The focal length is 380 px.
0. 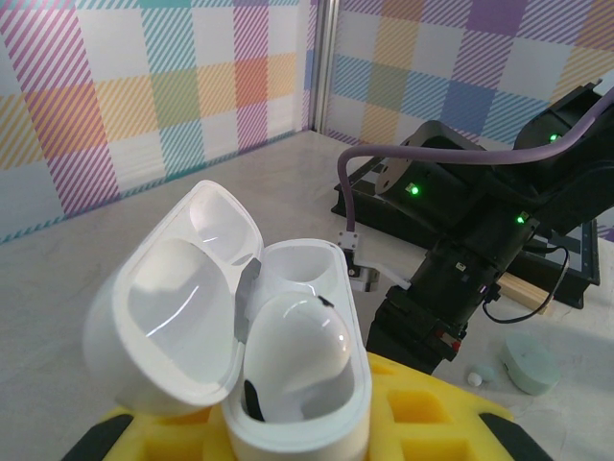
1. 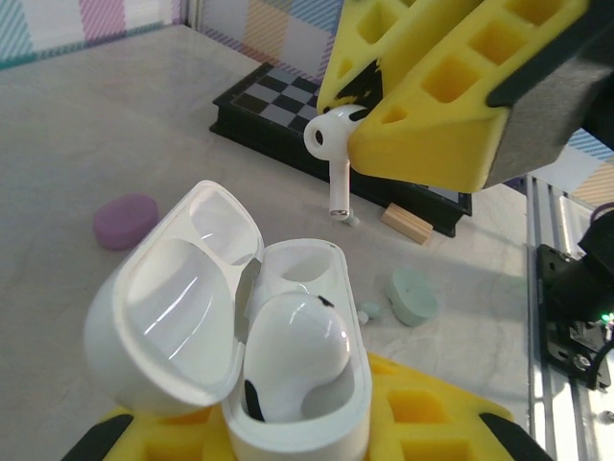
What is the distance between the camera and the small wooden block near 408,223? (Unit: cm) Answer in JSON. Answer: {"value_cm": 46.1}
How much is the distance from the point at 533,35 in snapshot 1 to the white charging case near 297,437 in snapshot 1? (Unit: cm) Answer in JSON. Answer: {"value_cm": 9.0}
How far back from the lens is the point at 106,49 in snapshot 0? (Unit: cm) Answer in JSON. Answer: {"value_cm": 51.2}
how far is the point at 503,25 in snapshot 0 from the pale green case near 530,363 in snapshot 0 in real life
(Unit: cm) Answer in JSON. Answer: {"value_cm": 57.2}
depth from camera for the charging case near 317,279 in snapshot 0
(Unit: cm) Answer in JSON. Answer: {"value_cm": 8.8}
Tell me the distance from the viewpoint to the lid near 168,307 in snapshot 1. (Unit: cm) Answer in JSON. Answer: {"value_cm": 5.5}
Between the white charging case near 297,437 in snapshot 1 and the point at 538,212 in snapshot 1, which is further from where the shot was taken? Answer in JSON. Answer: {"value": "point at 538,212 in snapshot 1"}
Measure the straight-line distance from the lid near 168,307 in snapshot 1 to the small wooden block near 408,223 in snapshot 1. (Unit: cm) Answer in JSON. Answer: {"value_cm": 43.3}
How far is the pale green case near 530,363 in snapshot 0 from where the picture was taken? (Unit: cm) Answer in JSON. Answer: {"value_cm": 35.6}
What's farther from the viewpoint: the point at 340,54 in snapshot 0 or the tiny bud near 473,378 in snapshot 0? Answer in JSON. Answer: {"value": "point at 340,54 in snapshot 0"}
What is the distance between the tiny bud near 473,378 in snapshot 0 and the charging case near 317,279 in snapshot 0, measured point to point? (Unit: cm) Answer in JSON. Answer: {"value_cm": 34.7}
